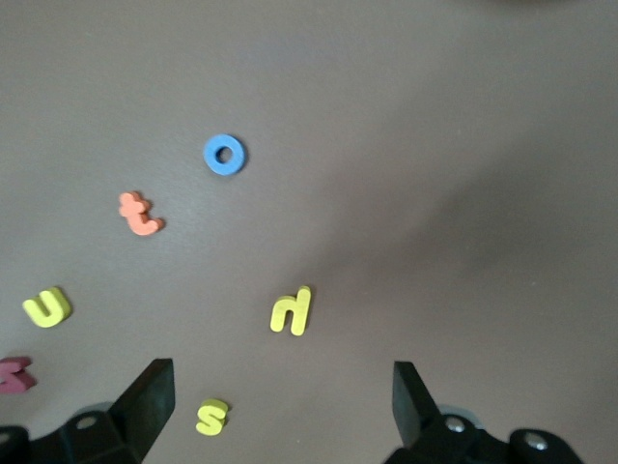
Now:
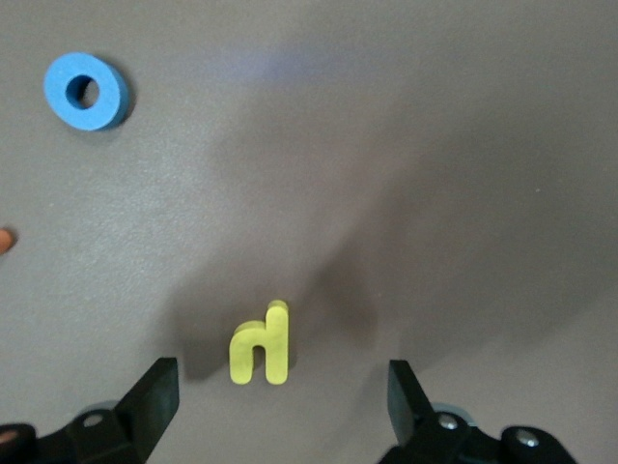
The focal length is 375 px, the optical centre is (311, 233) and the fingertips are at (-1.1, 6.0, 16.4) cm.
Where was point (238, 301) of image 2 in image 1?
[283, 282]
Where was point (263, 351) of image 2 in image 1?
[292, 313]
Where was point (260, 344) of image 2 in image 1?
[291, 309]
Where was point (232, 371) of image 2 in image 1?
[271, 323]
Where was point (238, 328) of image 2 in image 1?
[279, 298]
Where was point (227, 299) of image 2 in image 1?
[278, 280]
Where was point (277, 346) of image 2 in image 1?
[301, 312]
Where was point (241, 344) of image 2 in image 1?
[280, 308]
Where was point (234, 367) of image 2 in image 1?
[273, 321]
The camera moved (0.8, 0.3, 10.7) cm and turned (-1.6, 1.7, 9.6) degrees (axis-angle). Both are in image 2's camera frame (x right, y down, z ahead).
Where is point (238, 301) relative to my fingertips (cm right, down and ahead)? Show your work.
Match in image 1: (283, 282)
Lens distortion: small
Without the rotation = (283, 282) rotated by (1.6, -1.7, -9.6) degrees = (280, 276)
Shift in x = 280 - 238 = 42 px
Pixels from centre = 280 - 311 = -31 px
Depth = (focal length * move right - pixels from centre * move ahead) / shift = (375 * 0.8 - (-31) * 10.7) / 42 = (300 - (-331.7)) / 42 = 631.7 / 42 = 15.0 cm
Right of the camera = (x - centre x) * depth / focal length = (238 - 311) * 15.0 / 375 = -2.9 cm
Down from the camera = (y - centre y) * depth / focal length = (301 - 233) * 15.0 / 375 = 2.7 cm
From the fingertips = (right, down, depth) - fingertips = (-2.9, 2.7, 15.0) - (-1.1, 6.0, 16.4) = (-1.8, -3.3, -1.4) cm
Is that point where the fingertips would close? no
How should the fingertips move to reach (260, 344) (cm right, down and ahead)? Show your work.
Match in image 1: (291, 309)
Lens distortion: small
Without the rotation = (291, 309) rotated by (1.6, -1.7, -9.6) degrees = (292, 301)
Shift in y = 301 - 344 = -43 px
Pixels from centre = 301 - 233 = 68 px
Depth = (focal length * move down - pixels from centre * move ahead) / shift = (375 * 0.3 - 68 * 10.7) / (-43) = (112.5 - 727.6) / (-43) = -615.1 / (-43) = 14.3 cm
Right of the camera = (x - centre x) * depth / focal length = (260 - 311) * 14.3 / 375 = -1.9 cm
Down from the camera = (y - centre y) * depth / focal length = (344 - 233) * 14.3 / 375 = 4.2 cm
From the fingertips = (right, down, depth) - fingertips = (-1.9, 4.2, 14.3) - (-1.1, 6.0, 16.4) = (-0.8, -1.8, -2.1) cm
Is that point where the fingertips would close? no
